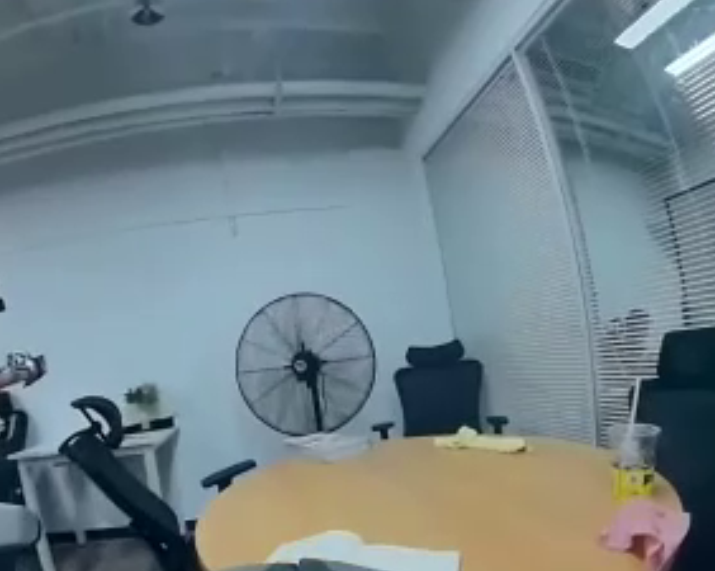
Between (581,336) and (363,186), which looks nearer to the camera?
(581,336)

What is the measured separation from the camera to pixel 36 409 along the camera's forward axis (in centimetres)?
192.4

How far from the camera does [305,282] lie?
2.568m

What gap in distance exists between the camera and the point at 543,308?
5.673 ft

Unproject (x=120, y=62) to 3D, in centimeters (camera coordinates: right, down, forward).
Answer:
(-164.6, -172.6, 239.8)

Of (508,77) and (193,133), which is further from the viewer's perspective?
(193,133)

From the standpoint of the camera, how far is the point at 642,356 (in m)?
1.256

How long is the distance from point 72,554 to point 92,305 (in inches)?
65.46

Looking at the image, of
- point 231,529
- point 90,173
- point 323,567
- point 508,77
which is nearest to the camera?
point 323,567

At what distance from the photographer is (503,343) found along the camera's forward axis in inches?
78.95

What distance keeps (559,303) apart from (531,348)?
0.946 feet

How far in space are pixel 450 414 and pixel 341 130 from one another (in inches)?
86.80

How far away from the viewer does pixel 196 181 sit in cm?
258.3

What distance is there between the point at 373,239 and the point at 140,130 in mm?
1723

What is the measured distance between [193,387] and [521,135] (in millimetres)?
2320

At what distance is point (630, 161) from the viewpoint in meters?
1.298

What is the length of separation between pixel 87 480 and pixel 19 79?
3030 millimetres

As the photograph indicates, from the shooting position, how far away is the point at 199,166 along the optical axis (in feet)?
8.584

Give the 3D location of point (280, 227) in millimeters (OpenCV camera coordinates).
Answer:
(-524, -412, 2637)

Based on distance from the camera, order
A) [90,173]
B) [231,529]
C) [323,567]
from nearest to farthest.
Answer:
1. [323,567]
2. [231,529]
3. [90,173]

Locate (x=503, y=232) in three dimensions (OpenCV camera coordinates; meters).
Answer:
(0.756, -0.289, 2.000)

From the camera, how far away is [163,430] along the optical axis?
6.516 feet

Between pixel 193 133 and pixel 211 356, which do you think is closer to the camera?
pixel 211 356
